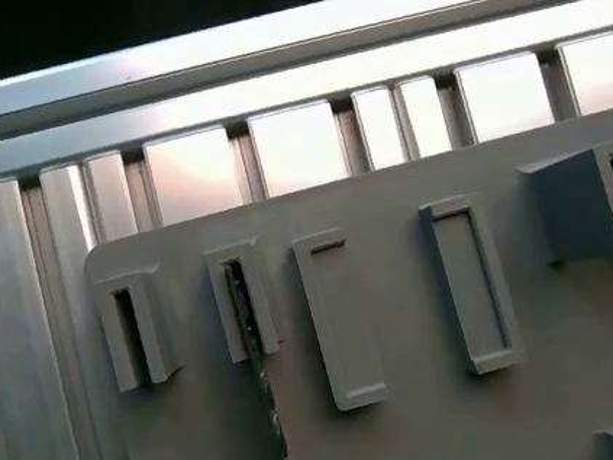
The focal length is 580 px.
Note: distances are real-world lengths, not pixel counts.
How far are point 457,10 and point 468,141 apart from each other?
1.91 inches

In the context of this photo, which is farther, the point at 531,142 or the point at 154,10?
the point at 154,10

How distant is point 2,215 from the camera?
0.647 feet

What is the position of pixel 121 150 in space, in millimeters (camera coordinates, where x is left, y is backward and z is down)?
(68, -206, -29)

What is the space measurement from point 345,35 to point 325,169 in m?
0.050

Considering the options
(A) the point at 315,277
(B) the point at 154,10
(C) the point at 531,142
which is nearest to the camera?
(A) the point at 315,277

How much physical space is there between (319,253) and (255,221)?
2.6 cm

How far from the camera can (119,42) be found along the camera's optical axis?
99.0 cm

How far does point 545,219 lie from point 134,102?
15.2 cm

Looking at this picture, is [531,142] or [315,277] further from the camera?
[531,142]

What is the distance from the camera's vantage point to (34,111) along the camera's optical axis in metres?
0.201

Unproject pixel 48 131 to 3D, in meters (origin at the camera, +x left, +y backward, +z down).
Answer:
(0.094, -0.202, -0.036)

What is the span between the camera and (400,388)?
0.203 metres

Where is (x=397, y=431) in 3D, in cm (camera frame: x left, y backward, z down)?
(-3.1, -20.2, 7.0)

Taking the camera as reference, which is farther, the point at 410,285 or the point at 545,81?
the point at 545,81

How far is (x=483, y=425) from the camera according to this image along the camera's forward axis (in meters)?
0.205

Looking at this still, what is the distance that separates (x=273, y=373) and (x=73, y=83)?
0.127 m

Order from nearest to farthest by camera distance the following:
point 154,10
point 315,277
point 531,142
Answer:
1. point 315,277
2. point 531,142
3. point 154,10

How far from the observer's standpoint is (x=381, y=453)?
0.658 feet

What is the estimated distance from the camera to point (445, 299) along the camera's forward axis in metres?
0.206

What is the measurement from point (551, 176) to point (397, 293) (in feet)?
0.209

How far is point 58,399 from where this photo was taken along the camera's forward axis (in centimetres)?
19.4

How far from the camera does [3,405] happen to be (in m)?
0.191
